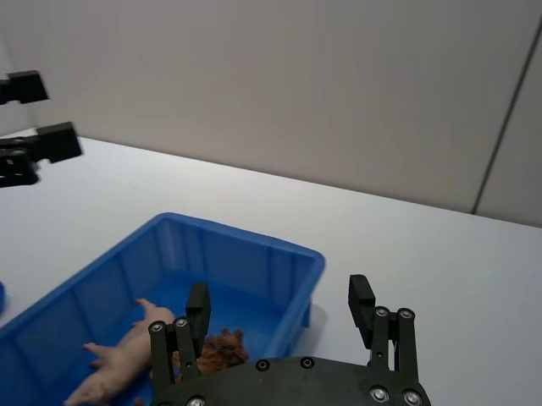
Verify: the spot at <157, 337> has smaller depth from the camera than the spot at <52, 270>. Yes
Could you tell me how far apart the spot at <14, 240> and the spot at <180, 154> really are? Just about 30.5 centimetres.
please estimate depth for the spot at <143, 47> Approximately 56.1 centimetres.
distance camera the spot at <278, 144> 55.1 centimetres or so.
